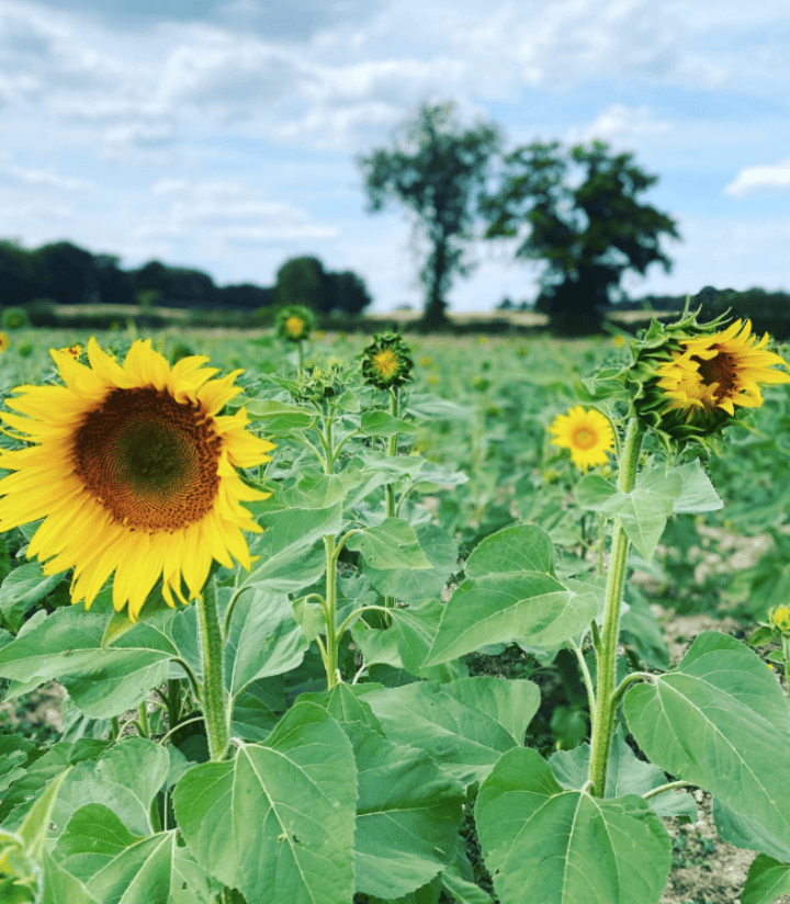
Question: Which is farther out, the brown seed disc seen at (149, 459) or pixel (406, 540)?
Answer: Pixel (406, 540)

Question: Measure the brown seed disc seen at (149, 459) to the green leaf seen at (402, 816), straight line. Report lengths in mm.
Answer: 323 mm

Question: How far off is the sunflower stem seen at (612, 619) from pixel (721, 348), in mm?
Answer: 219 mm

